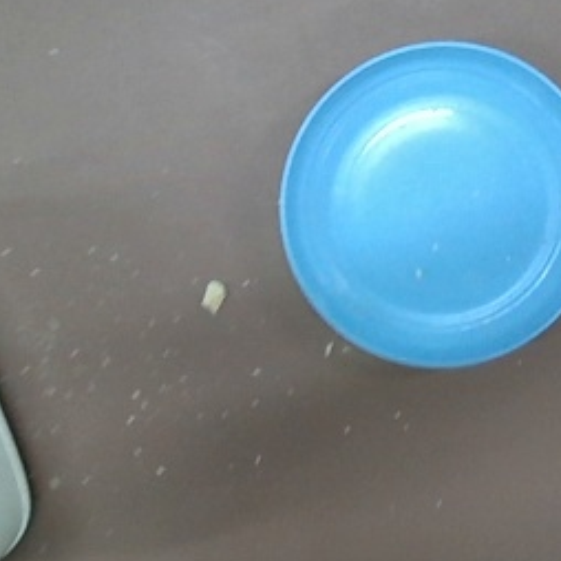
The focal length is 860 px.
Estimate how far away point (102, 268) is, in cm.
54.3
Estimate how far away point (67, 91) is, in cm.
52.4
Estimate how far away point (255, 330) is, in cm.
55.4
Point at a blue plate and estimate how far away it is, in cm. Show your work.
Location: (442, 177)
Edges: (327, 320), (558, 89)
Size in pixels = √((558 - 327)² + (320 - 89)²) = 327 px
Actual size ≈ 19.9 cm
Distance from the camera = focal length · actual size / size in pixels = 860 · 19.9 / 327 = 52.3 cm
